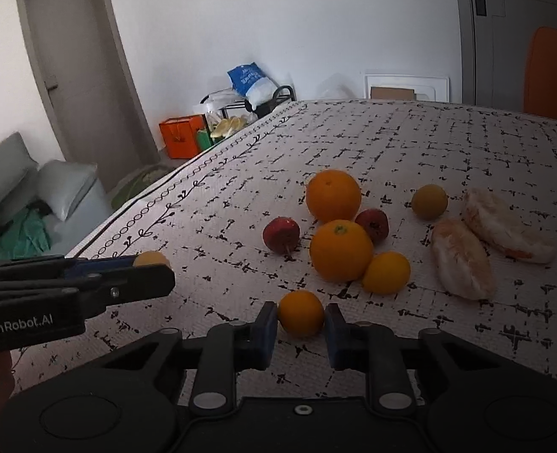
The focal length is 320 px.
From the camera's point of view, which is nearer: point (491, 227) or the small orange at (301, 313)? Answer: It looks like the small orange at (301, 313) is nearer.
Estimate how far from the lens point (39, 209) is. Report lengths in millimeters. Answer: Around 1445mm.
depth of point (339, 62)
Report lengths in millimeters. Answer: The depth is 1608mm.
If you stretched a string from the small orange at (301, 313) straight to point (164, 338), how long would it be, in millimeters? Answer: Close to 73mm.
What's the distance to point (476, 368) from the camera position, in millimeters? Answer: Approximately 65mm.
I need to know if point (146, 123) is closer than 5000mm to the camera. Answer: Yes
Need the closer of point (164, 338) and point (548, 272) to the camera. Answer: Point (164, 338), I think.
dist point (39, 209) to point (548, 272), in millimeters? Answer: It comes to 2040mm.
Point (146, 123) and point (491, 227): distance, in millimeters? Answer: Just about 2806mm.
